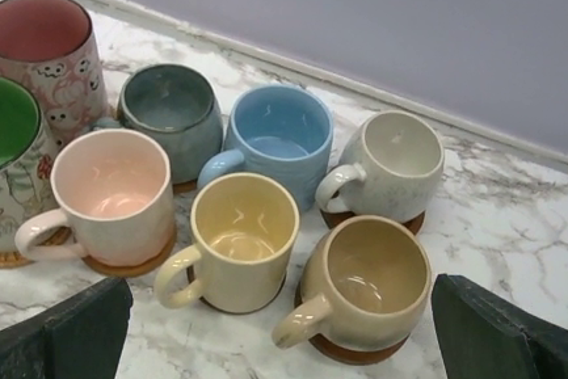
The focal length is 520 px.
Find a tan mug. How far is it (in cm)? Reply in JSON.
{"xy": [244, 215], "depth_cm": 44.0}
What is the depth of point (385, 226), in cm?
41.4
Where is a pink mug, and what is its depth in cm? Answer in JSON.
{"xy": [34, 36], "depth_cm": 44.7}
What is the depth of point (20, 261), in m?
0.440
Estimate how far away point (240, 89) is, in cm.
59.2
